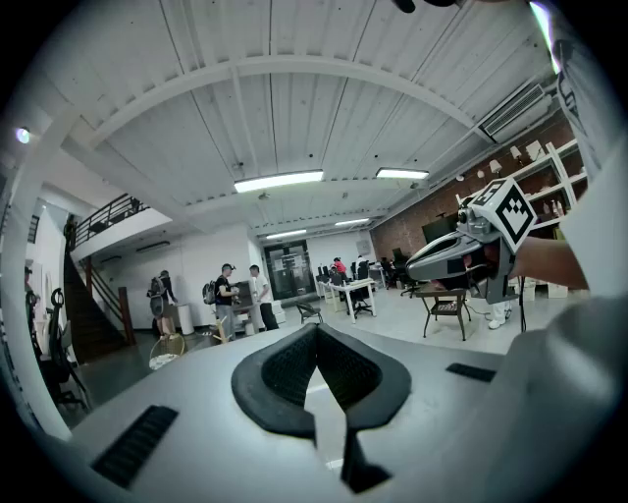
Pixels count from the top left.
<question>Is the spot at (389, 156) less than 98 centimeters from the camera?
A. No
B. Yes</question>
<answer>A</answer>
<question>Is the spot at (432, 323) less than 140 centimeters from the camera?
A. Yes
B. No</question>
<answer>B</answer>
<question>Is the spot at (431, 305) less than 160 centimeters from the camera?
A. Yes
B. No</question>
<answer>B</answer>
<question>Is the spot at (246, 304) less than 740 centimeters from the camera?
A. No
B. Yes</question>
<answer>B</answer>
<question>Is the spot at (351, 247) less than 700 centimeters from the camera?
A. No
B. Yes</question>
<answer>B</answer>
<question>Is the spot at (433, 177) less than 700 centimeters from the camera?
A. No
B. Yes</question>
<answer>B</answer>
